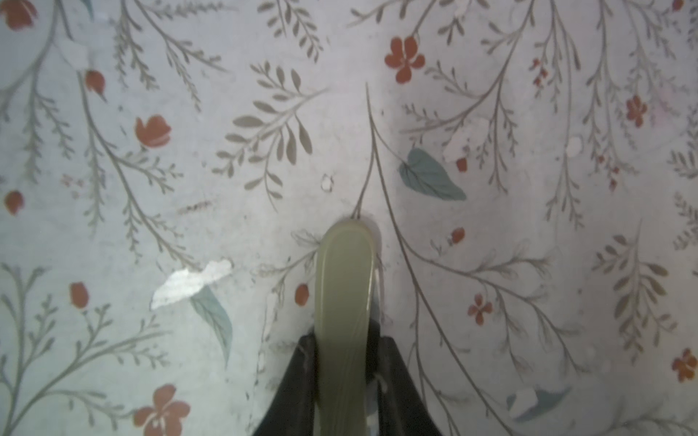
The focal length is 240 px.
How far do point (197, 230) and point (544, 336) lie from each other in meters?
0.16

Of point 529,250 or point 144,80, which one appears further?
point 529,250

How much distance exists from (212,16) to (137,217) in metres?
0.08

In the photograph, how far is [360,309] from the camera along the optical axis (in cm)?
9.6

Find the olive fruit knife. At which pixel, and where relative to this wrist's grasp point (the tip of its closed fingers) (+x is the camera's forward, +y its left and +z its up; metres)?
(345, 279), offset (0.000, 0.001, 0.027)

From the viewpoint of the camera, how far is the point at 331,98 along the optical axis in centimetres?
10.3

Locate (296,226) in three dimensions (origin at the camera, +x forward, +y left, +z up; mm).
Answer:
(99, 20, -5)

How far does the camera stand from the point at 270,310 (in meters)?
0.10

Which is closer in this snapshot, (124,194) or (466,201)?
(124,194)

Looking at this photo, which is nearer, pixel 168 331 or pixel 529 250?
pixel 168 331

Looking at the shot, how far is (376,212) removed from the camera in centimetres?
10.5

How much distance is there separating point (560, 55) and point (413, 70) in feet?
0.26

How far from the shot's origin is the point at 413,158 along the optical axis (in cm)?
10.8

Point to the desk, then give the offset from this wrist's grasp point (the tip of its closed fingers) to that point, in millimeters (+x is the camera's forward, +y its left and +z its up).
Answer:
(151, 196), offset (-4, 73, 57)

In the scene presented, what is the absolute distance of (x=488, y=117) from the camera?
4.49 inches

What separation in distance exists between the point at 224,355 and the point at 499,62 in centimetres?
16.9

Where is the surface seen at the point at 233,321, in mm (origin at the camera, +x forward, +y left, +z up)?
(95, 44, -39)

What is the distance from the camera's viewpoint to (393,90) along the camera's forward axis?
0.351ft

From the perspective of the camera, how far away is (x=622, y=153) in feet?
0.41
